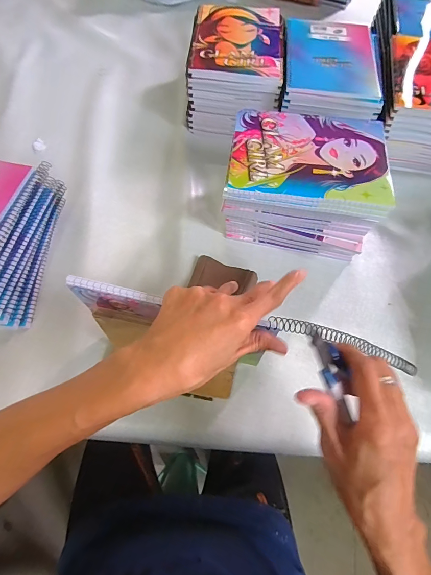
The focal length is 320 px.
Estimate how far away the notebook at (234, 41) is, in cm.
55.6
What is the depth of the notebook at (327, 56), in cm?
55.1
